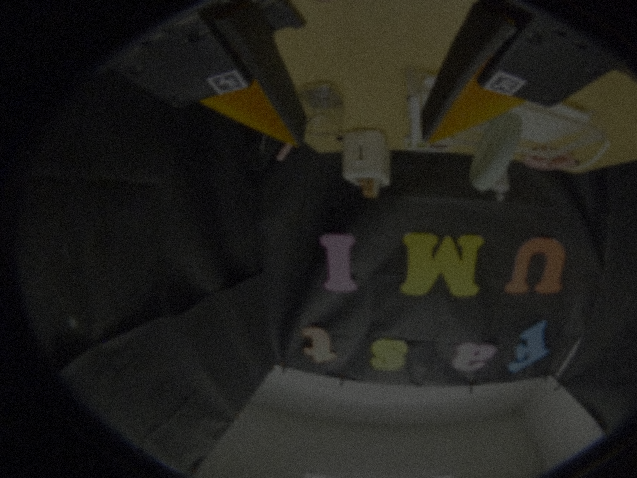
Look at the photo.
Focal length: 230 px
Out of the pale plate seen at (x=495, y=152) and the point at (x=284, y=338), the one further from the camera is the point at (x=284, y=338).
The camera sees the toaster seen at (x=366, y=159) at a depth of 61.1 cm.
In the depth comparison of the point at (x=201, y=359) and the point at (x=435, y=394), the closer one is the point at (x=201, y=359).
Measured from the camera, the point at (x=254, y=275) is 116.2 cm away.
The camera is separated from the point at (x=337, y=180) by 103.0 cm.
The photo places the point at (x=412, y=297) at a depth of 98.7 cm.
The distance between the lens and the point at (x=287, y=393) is 140.7 cm.
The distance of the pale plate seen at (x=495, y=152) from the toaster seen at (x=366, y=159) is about 39.0 cm.
